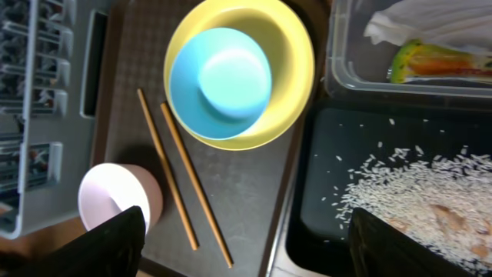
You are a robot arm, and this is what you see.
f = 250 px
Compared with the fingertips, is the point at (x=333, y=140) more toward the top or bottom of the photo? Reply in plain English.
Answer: The point at (x=333, y=140) is closer to the top edge than the fingertips.
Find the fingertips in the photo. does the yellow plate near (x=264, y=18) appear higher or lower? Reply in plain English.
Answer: The yellow plate near (x=264, y=18) is higher in the photo.
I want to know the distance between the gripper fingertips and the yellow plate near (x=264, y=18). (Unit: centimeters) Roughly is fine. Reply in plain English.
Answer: Measured at the fingertips, my distance to the yellow plate near (x=264, y=18) is 26 cm.
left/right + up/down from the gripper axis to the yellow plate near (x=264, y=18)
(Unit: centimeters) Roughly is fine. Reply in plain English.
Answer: To line the gripper up with the yellow plate near (x=264, y=18) in its own frame, it should move 2 cm to the right and 8 cm up.
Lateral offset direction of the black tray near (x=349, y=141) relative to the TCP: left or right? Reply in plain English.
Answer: Compared with the jaws, the black tray near (x=349, y=141) is off to the right.
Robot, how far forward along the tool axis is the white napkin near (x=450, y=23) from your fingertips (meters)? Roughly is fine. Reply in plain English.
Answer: The approach depth from the fingertips to the white napkin near (x=450, y=23) is about 0.18 m.
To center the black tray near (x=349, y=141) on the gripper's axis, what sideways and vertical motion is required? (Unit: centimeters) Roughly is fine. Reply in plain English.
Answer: The alignment correction needed for the black tray near (x=349, y=141) in gripper coordinates is 12 cm to the right and 5 cm down.
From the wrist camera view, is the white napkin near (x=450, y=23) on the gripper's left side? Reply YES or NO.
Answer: NO
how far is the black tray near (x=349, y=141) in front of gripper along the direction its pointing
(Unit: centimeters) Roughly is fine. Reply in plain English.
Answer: Depth-wise, along the approach, the black tray near (x=349, y=141) lies in front of the fingers by 18 cm.
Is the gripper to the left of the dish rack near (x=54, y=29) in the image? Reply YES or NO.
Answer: NO
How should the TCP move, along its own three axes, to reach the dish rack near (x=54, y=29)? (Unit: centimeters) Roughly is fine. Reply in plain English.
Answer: The fingertips will meet the dish rack near (x=54, y=29) after a gripper-frame move of 23 cm to the left, 7 cm up and 25 cm forward.
